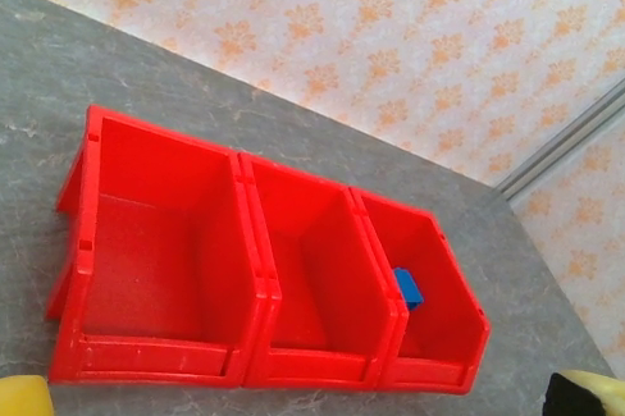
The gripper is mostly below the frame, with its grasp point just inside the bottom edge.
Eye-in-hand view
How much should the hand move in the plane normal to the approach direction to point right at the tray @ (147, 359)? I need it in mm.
left 86 and down 135
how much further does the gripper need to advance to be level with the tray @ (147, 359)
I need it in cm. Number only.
15.9
